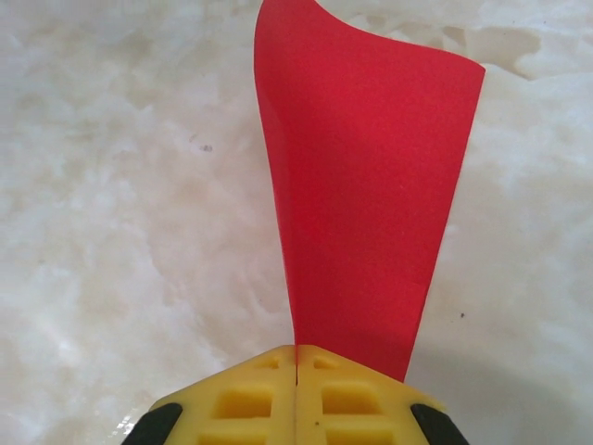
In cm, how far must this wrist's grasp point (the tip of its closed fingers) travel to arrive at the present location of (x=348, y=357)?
2.3

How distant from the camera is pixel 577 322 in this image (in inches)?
4.09

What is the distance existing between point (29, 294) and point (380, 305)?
13.2 centimetres

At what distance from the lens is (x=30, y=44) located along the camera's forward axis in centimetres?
21.8

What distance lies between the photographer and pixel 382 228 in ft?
0.411

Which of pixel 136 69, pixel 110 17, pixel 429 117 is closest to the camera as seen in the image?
pixel 429 117

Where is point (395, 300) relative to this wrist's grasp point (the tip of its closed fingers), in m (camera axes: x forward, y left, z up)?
(0.022, -0.030, 0.012)

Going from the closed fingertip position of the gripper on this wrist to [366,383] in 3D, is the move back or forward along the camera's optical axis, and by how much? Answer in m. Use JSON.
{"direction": "back", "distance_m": 0.023}

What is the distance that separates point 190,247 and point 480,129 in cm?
11.8

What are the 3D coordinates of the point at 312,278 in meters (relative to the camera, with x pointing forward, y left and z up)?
(0.123, -0.005, -0.017)

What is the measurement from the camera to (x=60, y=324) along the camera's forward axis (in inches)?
5.17

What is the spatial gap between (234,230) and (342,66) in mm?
87

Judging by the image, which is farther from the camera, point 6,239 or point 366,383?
point 6,239

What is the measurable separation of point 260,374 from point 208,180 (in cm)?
9.3

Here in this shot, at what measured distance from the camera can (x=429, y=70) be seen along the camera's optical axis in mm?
151

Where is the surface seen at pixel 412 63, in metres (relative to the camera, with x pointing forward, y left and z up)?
(0.154, -0.050, 0.070)

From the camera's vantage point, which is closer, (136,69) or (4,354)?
(4,354)

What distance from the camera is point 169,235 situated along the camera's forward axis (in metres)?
0.140

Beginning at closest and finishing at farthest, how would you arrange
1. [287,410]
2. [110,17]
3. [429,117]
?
[287,410] < [429,117] < [110,17]

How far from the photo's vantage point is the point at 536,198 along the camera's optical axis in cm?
12.2

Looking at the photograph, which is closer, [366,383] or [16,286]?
[366,383]

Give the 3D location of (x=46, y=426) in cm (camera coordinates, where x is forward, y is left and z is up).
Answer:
(11.6, 8.0, -6.4)

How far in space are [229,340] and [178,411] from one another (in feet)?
0.189

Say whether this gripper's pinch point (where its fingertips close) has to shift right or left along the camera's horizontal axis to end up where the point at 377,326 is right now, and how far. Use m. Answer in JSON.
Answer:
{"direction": "right", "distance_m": 0.024}

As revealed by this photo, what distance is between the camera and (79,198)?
6.16 inches

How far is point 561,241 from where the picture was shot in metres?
0.114

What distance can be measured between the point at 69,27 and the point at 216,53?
109mm
